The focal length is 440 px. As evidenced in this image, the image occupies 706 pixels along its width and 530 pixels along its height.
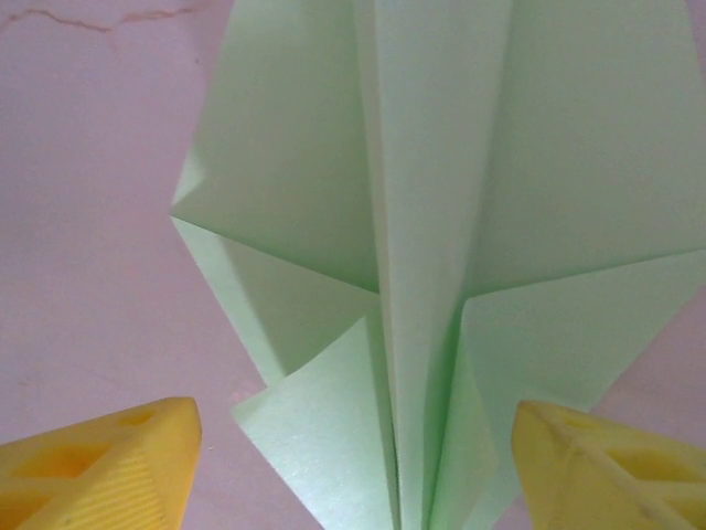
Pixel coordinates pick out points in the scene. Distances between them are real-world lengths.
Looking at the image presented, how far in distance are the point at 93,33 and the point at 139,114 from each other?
29 mm

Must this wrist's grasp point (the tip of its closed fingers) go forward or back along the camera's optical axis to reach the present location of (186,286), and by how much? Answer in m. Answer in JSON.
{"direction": "forward", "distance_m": 0.042}

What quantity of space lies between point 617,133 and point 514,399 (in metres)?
0.07

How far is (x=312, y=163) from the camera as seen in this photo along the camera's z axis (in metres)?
0.11

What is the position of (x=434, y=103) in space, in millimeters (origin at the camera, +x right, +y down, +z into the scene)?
(18, -35, 93)

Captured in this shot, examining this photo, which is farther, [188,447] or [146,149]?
[146,149]

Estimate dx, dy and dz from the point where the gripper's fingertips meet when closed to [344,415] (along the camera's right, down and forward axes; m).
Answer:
(-0.003, 0.003, 0.011)

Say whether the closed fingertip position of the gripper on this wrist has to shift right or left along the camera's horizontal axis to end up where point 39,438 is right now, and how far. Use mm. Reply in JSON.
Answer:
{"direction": "left", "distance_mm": 53}

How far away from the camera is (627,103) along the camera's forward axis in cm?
9.5

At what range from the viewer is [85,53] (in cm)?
13.4

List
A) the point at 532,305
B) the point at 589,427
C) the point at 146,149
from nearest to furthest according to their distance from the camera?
the point at 589,427
the point at 532,305
the point at 146,149

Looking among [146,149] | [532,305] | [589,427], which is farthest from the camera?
[146,149]

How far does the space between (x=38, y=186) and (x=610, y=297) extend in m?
0.18

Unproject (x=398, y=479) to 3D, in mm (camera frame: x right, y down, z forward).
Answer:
(12, 54, 108)

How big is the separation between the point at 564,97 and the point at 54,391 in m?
0.19

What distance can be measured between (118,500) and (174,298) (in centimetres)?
8.1

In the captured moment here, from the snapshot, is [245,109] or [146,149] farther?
[146,149]

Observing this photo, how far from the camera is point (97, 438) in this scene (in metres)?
0.07

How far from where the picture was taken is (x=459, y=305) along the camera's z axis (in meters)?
0.10

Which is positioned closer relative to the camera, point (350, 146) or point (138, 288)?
point (350, 146)

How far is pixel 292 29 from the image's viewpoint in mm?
106

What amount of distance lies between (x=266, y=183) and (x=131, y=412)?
0.06 meters

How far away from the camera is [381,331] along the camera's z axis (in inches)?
4.01

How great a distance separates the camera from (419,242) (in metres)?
0.10

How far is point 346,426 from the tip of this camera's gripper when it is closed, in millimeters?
13

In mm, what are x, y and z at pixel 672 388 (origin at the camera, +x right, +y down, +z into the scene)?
(76, 29, 102)

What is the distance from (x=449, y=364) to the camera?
0.11 m
